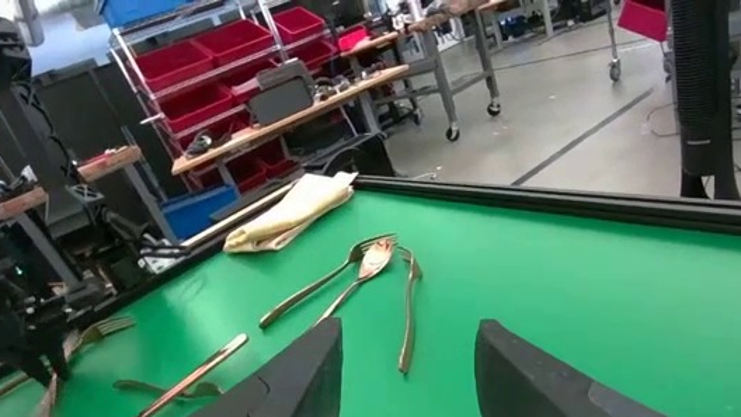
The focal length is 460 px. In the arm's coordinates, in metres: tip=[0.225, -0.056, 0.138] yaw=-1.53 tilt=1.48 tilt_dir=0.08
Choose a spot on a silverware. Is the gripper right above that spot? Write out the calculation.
Silverware: at (414, 274)
Going straight down, the gripper lands: below the image
Offset right in the image: about -0.026 m
Offset up in the image: about 0.293 m
Image right, in the arm's axes = (cos(yaw), sin(yaw)) = (cos(-1.53), sin(-1.53)) = (0.041, -0.999)
Image up, in the arm's axes = (-sin(yaw), cos(yaw)) = (0.999, 0.041)
Move = offset right * image right + offset up * image up = -0.026 * (0.041, -0.999) + 0.293 * (0.999, 0.041) = (0.292, 0.038) m
New position = tip + move = (0.225, -0.056) + (0.292, 0.038) = (0.517, -0.018) m
Length of the move = sqrt(0.292^2 + 0.038^2) = 0.294 m
Lined up (within 0.02 m)? 0.294 >= 0.02, so no
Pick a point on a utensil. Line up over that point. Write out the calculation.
Utensil: at (355, 254)
Going straight down, the gripper lands: below the image
Offset right in the image: about -0.086 m
Offset up in the image: about 0.370 m
Image right, in the arm's axes = (cos(yaw), sin(yaw)) = (cos(-1.53), sin(-1.53)) = (0.041, -0.999)
Image up, in the arm's axes = (-sin(yaw), cos(yaw)) = (0.999, 0.041)
Move = offset right * image right + offset up * image up = -0.086 * (0.041, -0.999) + 0.370 * (0.999, 0.041) = (0.366, 0.101) m
New position = tip + move = (0.225, -0.056) + (0.366, 0.101) = (0.591, 0.045) m
Length of the move = sqrt(0.366^2 + 0.101^2) = 0.380 m
Lined up already (within 0.02 m)? 0.380 >= 0.02, so no
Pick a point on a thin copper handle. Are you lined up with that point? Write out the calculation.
Thin copper handle: at (237, 343)
Going straight down, the gripper lands: below the image
Offset right in the image: about -0.203 m
Offset up in the image: about 0.259 m
Image right, in the arm's axes = (cos(yaw), sin(yaw)) = (cos(-1.53), sin(-1.53)) = (0.041, -0.999)
Image up, in the arm's axes = (-sin(yaw), cos(yaw)) = (0.999, 0.041)
Move = offset right * image right + offset up * image up = -0.203 * (0.041, -0.999) + 0.259 * (0.999, 0.041) = (0.250, 0.213) m
New position = tip + move = (0.225, -0.056) + (0.250, 0.213) = (0.475, 0.157) m
Length of the move = sqrt(0.250^2 + 0.213^2) = 0.328 m
Lined up (within 0.02 m)? 0.328 >= 0.02, so no
